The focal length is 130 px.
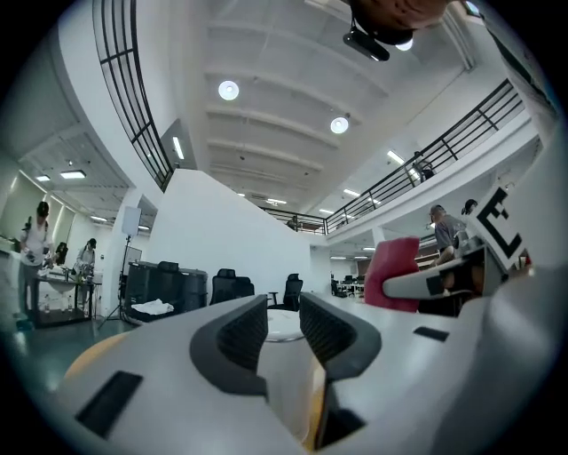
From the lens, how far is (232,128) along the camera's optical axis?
442.9 centimetres

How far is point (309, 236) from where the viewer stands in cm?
574.0

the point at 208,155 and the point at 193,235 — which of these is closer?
the point at 193,235

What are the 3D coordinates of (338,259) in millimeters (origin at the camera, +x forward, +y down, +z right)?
(7346, 1805, 3208)

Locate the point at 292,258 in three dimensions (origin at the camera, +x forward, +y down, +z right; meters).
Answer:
(3.431, 0.787, 0.239)

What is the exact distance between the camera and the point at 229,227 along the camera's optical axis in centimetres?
304.2

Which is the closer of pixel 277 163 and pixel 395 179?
pixel 395 179

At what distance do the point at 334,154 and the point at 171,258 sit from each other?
23.261 ft

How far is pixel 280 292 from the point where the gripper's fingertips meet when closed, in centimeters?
322.2

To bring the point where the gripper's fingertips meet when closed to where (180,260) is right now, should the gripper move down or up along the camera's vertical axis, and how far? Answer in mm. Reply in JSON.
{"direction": "down", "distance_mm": 644}

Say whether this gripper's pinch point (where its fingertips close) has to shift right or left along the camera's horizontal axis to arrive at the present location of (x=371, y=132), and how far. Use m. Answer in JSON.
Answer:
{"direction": "right", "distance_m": 3.308}

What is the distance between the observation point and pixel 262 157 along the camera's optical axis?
19.207ft

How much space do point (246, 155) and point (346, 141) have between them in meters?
4.547

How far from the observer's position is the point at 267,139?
4993 mm

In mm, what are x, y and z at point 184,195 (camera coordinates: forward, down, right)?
(2865, -802, -2476)

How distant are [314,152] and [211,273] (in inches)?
241.48

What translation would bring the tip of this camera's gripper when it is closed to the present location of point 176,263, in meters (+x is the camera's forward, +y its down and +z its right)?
(1.646, 0.509, -1.700)

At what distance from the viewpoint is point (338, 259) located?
7.307 metres

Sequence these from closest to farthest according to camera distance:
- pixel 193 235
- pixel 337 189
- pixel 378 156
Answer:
1. pixel 193 235
2. pixel 378 156
3. pixel 337 189

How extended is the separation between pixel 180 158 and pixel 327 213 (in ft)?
28.915

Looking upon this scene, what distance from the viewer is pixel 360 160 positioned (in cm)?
464.6

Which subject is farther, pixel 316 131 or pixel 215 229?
pixel 316 131

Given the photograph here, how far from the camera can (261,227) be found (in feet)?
11.046

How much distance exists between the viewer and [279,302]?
9.427 ft

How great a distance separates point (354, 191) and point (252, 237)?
20.787 feet

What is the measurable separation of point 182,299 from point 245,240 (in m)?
1.795

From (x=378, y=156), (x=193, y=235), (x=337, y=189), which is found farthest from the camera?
(x=337, y=189)
